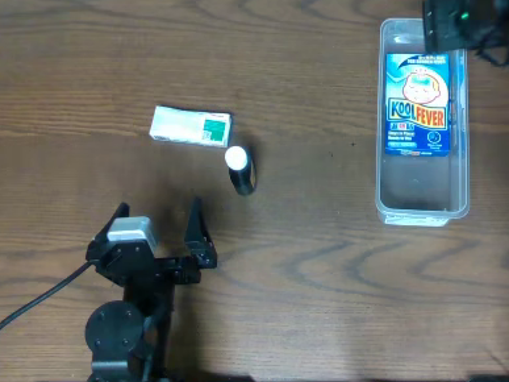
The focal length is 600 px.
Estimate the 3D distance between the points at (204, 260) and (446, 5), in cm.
41.3
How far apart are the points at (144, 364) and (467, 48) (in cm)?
50.1
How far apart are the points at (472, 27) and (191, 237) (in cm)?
39.5
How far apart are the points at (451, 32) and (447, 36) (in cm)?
0.6
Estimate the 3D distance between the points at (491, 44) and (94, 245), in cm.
52.1
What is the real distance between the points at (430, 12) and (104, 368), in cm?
52.4
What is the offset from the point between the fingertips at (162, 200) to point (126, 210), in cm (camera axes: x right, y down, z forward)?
-4.6, 1.2, 0.4
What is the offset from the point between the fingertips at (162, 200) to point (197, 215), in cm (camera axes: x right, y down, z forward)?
5.2, 1.6, -3.4
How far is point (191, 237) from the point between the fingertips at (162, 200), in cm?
8.9
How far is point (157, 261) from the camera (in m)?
0.694
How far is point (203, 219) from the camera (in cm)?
74.9
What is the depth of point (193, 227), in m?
0.710
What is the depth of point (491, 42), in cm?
70.2
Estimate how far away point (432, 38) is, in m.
0.722
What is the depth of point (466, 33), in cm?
67.6
